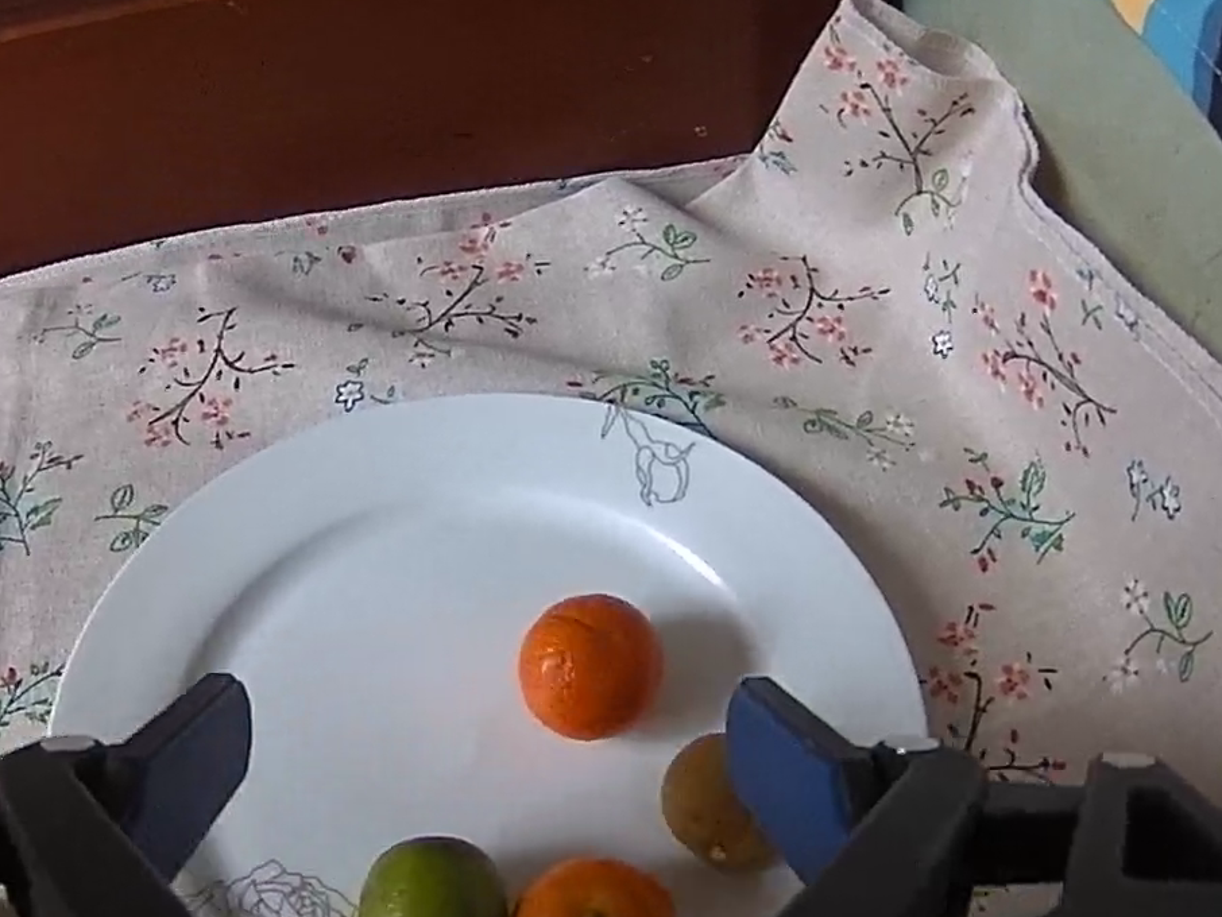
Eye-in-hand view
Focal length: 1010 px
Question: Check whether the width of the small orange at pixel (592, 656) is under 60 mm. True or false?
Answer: true

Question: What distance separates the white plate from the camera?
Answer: 261 mm

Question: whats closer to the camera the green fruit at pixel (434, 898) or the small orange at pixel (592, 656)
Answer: the green fruit

